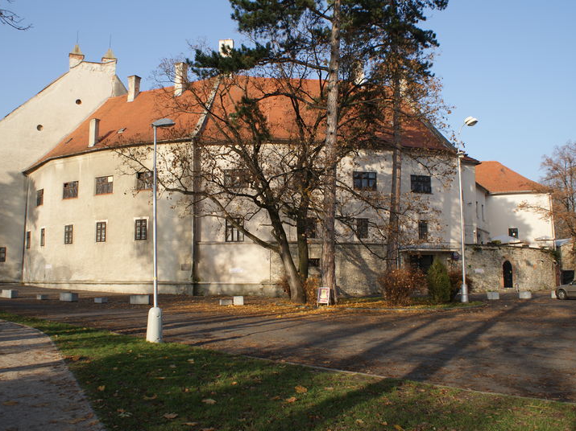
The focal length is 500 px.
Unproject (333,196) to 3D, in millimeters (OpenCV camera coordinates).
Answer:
(1941, -802, 21414)

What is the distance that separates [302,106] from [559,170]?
1083 inches

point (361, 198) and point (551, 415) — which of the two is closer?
point (551, 415)

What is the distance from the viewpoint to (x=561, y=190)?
43.7m

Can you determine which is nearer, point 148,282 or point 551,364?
point 551,364

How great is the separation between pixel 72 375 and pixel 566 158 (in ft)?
153

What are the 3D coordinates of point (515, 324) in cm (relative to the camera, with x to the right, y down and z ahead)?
(735, 352, 1645)

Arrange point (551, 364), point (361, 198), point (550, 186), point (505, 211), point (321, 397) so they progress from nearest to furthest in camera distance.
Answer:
point (321, 397)
point (551, 364)
point (361, 198)
point (550, 186)
point (505, 211)

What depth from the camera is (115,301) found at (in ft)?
82.0

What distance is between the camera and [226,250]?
1231 inches

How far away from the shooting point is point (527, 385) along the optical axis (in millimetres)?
7954

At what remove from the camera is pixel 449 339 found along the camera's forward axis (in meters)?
13.1

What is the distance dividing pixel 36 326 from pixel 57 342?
3.38m

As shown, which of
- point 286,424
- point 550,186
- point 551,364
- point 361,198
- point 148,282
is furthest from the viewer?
point 550,186

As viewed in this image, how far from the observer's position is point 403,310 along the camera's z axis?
20371mm

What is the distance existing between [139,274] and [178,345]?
71.1ft

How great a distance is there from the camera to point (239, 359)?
9363 millimetres

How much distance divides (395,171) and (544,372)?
61.9 feet

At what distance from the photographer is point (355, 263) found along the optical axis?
3152 centimetres

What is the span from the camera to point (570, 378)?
336 inches

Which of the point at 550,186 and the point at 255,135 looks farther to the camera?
the point at 550,186

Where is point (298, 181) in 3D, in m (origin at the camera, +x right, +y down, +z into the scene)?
(0.44, -1.43, 21.16)

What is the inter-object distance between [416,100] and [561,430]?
18076mm
